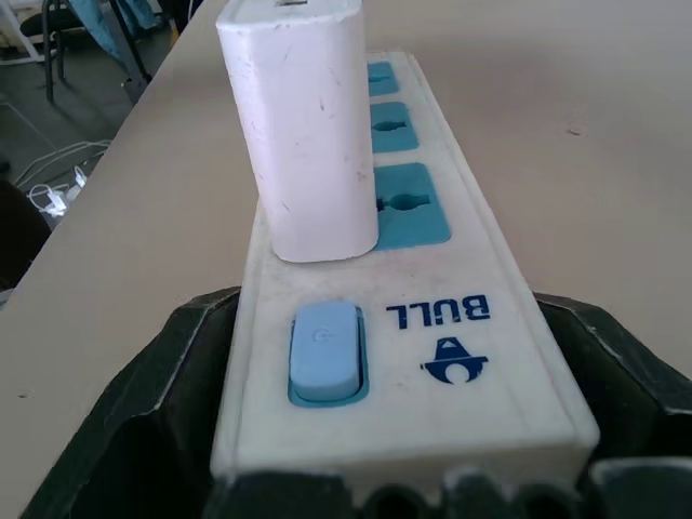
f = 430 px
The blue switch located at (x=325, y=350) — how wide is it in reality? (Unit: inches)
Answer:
0.4in
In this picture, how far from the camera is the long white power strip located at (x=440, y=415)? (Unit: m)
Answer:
0.063m
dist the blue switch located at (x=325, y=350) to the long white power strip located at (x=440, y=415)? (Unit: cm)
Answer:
2.0cm
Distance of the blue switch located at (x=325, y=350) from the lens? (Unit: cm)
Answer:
6.9cm
